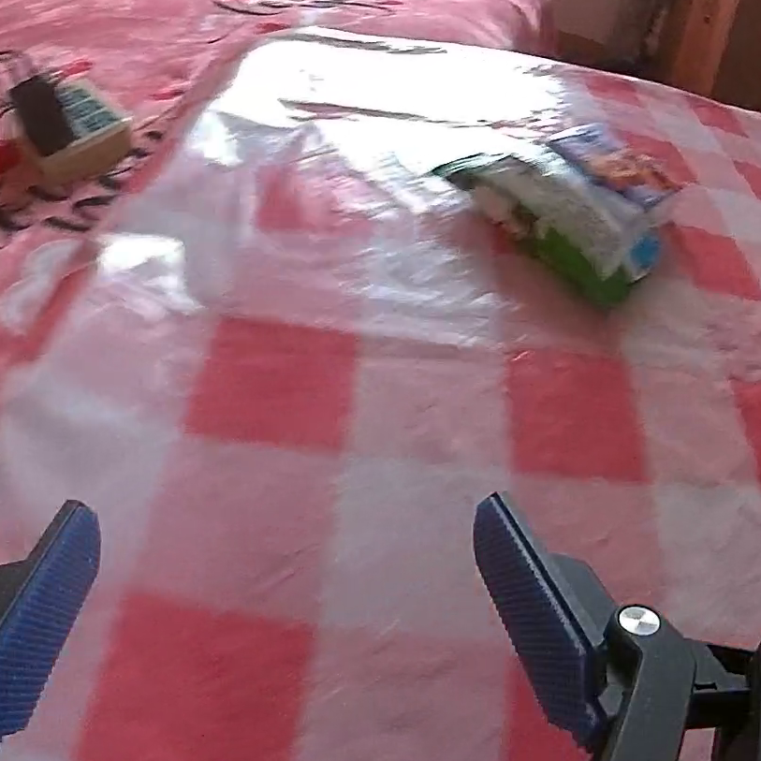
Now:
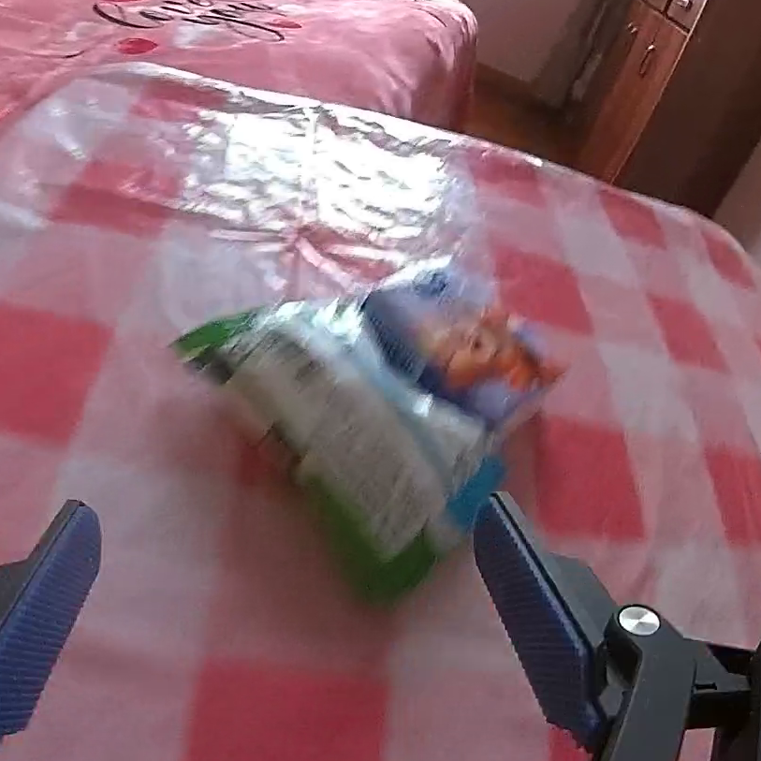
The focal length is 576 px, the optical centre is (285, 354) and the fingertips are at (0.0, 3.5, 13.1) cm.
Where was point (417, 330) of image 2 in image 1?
[587, 159]
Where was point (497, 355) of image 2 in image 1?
[640, 172]
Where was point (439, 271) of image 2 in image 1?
[588, 131]
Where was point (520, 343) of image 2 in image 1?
[655, 168]
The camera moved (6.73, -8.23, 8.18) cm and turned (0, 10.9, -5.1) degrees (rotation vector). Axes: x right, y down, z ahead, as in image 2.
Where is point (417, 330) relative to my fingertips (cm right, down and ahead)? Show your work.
In image 1: (587, 159)
Lens distortion: too large to triangulate
Estimated depth ≈ 20.7 cm
Right of the camera = (x − centre x) × depth ÷ focal length = (417 − 285) × 20.7 ÷ 576 = 4.7 cm
Down from the camera = (y − centre y) × depth ÷ focal length = (330 − 354) × 20.7 ÷ 576 = -0.9 cm
Offset = (right, down, depth) − fingertips = (4.7, -0.9, 20.7) − (0.0, 3.5, 13.1) = (4.7, -4.4, 7.6) cm
Is that point where the fingertips would close? no
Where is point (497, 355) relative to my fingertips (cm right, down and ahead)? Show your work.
In image 1: (640, 172)
Lens distortion: too large to triangulate
Estimated depth ≈ 20.5 cm
Right of the camera ≈ 7.9 cm
Down from the camera ≈ 0.0 cm
Offset = (right, down, depth) − fingertips = (7.9, 0.0, 20.5) − (0.0, 3.5, 13.1) = (7.9, -3.5, 7.4) cm
Is that point where the fingertips would close? no
